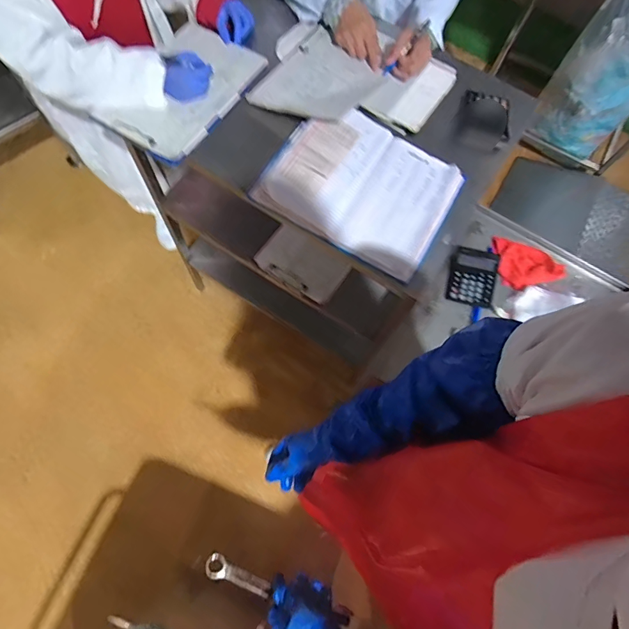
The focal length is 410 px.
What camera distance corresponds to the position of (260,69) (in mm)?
907

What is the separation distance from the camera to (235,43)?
0.949 meters

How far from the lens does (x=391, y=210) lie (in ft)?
2.670

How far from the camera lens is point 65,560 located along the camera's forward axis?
4.766ft

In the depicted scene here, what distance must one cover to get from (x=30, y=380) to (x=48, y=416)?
0.594ft

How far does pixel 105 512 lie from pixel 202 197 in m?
1.203

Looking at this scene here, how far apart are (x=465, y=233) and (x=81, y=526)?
163.8cm

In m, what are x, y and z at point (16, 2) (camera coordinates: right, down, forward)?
(-0.556, -0.584, 0.764)

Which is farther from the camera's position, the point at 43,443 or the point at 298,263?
the point at 43,443

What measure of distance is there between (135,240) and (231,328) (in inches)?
25.91

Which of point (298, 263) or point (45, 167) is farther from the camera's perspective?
point (45, 167)

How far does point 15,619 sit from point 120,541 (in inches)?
15.46

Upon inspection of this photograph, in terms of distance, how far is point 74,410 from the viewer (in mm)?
1592

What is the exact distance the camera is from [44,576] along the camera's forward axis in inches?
56.51

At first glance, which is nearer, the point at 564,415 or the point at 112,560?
the point at 564,415

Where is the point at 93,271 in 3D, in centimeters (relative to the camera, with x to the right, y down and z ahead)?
(-100.2, -19.6, 185.5)

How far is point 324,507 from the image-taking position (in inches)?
40.91

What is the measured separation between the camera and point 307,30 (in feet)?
3.170

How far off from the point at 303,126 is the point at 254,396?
3.651ft

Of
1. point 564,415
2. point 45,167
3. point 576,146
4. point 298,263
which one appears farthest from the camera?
point 576,146

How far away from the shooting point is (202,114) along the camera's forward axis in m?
0.861

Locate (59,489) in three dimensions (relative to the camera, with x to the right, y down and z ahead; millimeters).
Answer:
(-941, 646, 1510)

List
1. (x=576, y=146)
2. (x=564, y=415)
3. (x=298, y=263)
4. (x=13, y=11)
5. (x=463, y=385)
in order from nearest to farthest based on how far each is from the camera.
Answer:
1. (x=564, y=415)
2. (x=463, y=385)
3. (x=13, y=11)
4. (x=298, y=263)
5. (x=576, y=146)
